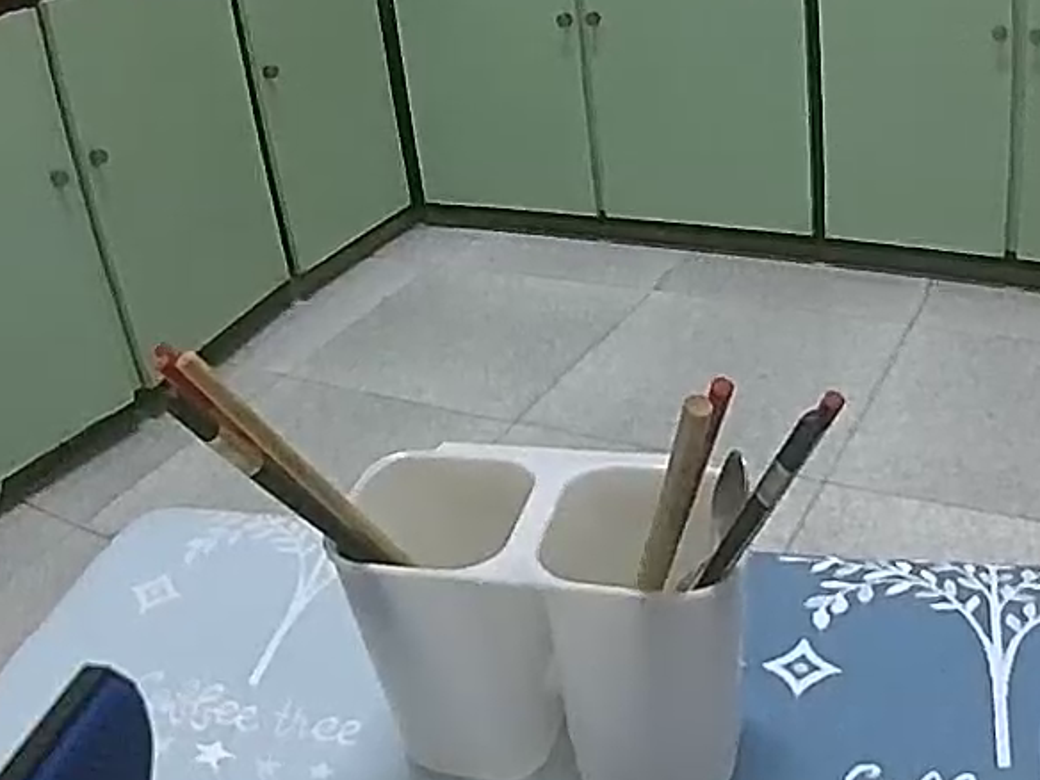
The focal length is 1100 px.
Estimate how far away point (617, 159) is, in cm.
215.4
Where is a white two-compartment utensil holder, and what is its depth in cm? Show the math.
Position in the image: (522, 629)
Opposite edges: (354, 609), (741, 634)
Apparent size = sqrt((741 - 354)**2 + (634 - 609)**2) = 388 px
Actual size ~ 14.0 cm
Depth = focal length * actual size / apparent size = 1100 * 14.0 / 388 = 39.7 cm
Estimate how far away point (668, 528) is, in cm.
32.0
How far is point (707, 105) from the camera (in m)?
2.003
